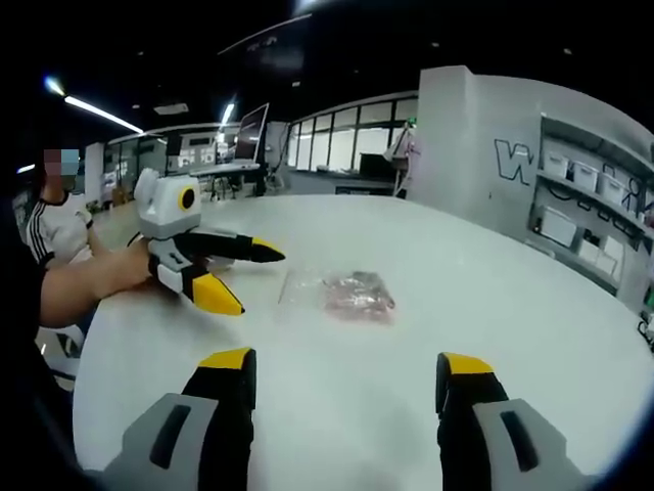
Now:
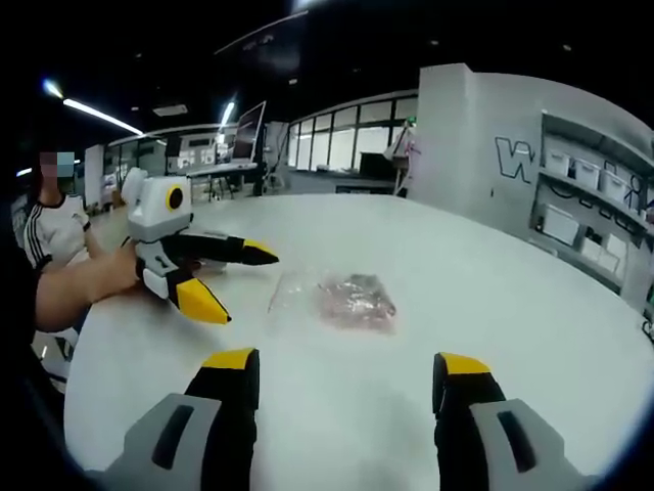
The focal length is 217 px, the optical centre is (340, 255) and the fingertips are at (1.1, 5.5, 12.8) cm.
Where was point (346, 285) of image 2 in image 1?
[349, 281]
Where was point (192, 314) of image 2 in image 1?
[207, 307]
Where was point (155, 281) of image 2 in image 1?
[170, 276]
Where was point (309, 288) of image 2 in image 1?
[314, 284]
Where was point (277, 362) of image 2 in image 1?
[279, 358]
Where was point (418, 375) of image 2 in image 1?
[418, 372]
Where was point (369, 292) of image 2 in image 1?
[370, 287]
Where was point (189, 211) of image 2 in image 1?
[199, 210]
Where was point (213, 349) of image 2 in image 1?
[223, 342]
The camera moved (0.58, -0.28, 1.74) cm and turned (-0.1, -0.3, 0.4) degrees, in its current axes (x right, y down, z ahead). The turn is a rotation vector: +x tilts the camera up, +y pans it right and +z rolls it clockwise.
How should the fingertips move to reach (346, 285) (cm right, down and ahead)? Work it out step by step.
Match in image 1: (349, 281)
Lens distortion: small
Without the rotation = (349, 281) rotated by (0.1, 0.3, -0.4) degrees = (350, 281)
Parallax in x = 350 − 346 = 4 px, too small to triangulate
Depth by eye ≈ 24.0 cm
Right of the camera ≈ 0.8 cm
Down from the camera ≈ 3.4 cm
Offset = (right, down, depth) − fingertips = (0.8, 3.4, 24.0) − (1.1, 5.5, 12.8) = (-0.3, -2.1, 11.2) cm
Would closing now pinch that exact spot? no
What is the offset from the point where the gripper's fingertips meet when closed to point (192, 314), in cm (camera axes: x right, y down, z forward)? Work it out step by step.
Match in image 1: (207, 307)
Lens distortion: too large to triangulate
Depth by eye ≈ 14.0 cm
Right of the camera ≈ -11.9 cm
Down from the camera ≈ 4.8 cm
Offset = (right, down, depth) − fingertips = (-11.9, 4.8, 14.0) − (1.1, 5.5, 12.8) = (-13.0, -0.7, 1.2) cm
Would closing now pinch that exact spot? no
